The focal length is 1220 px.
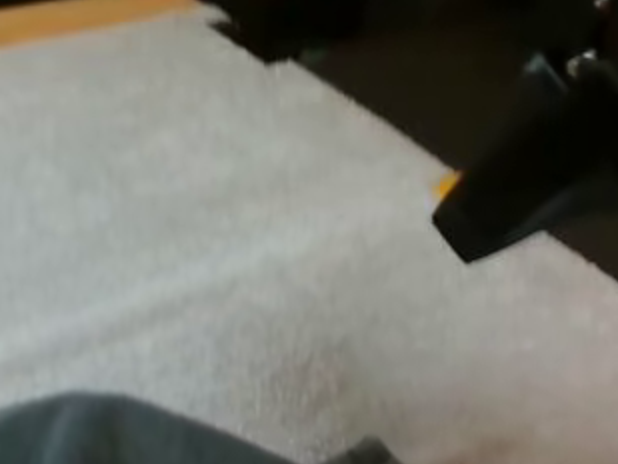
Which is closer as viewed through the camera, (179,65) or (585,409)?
(585,409)

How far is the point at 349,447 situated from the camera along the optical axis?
1.853ft

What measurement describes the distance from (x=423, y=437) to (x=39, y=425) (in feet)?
0.604

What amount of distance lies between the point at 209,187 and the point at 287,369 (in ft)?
0.555

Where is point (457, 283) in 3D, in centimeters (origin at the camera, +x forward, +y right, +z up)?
(70.7, 8.5, -3.0)

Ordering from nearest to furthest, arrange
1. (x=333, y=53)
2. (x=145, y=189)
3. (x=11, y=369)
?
(x=11, y=369) → (x=145, y=189) → (x=333, y=53)

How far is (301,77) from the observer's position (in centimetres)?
89.9

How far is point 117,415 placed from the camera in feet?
1.742

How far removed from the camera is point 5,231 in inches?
25.60

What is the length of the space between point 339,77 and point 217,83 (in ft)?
0.426

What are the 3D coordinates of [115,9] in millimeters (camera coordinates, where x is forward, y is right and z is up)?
(925, -145, 166)

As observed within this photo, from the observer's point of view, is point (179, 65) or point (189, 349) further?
point (179, 65)

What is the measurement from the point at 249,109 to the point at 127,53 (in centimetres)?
10.2

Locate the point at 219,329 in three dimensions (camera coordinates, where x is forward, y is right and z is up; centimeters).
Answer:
(62.1, -4.6, -5.0)

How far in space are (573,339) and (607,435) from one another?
0.256 feet

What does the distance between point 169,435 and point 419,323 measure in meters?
0.182

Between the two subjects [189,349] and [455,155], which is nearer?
[189,349]

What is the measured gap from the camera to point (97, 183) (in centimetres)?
71.2

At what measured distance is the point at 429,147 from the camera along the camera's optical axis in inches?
35.80

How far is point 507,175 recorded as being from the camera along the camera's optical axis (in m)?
0.394

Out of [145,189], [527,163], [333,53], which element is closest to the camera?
[527,163]

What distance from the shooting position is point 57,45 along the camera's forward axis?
2.792 feet

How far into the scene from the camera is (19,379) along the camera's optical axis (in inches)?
21.88
